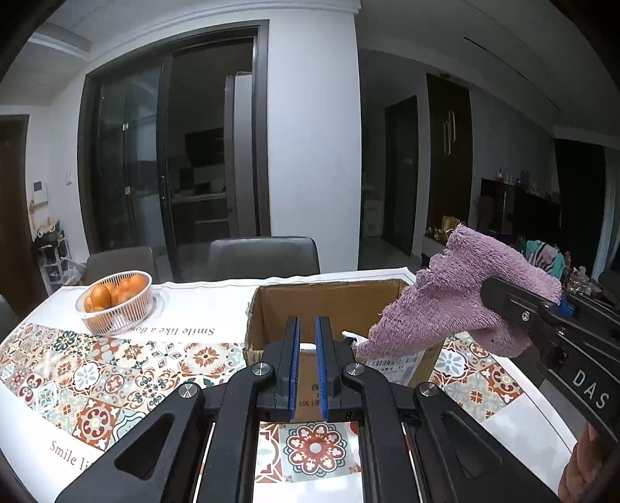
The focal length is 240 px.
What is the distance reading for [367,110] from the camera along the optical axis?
3105 mm

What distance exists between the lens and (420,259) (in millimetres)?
2600

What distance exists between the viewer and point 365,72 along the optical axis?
7.380ft

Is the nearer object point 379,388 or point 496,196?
point 379,388

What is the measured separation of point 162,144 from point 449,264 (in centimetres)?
174.6

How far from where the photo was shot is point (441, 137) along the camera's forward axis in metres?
2.04

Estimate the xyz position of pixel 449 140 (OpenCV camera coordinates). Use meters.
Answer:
(1.546, -1.338, 1.999)

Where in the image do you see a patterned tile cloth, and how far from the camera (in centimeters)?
(116, 372), 32.1 centimeters

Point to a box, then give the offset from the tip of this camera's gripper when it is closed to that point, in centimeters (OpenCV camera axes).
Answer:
(329,306), offset (3.6, 3.3, 23.8)

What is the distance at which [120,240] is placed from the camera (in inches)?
57.63

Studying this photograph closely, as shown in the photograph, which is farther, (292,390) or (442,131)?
(442,131)

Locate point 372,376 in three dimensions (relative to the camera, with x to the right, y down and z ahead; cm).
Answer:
(2.2, 3.8, 7.1)

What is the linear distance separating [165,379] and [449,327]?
434mm

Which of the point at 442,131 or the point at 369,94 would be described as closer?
the point at 442,131

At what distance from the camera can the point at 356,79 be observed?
1.18 meters

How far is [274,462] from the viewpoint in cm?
21.9

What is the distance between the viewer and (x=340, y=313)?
1.230 ft

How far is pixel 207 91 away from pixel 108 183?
2189 millimetres

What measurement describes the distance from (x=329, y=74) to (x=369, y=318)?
1493mm
